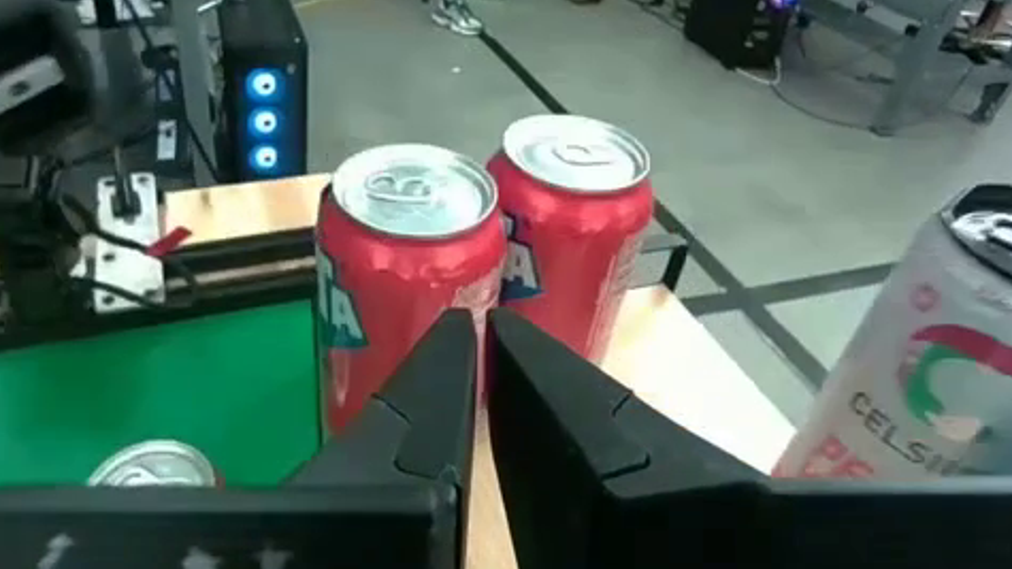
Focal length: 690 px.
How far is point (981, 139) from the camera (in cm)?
273.1
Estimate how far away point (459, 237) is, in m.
0.215
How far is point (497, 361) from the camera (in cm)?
9.2
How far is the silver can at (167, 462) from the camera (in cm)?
29.8
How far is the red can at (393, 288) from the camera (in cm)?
22.9
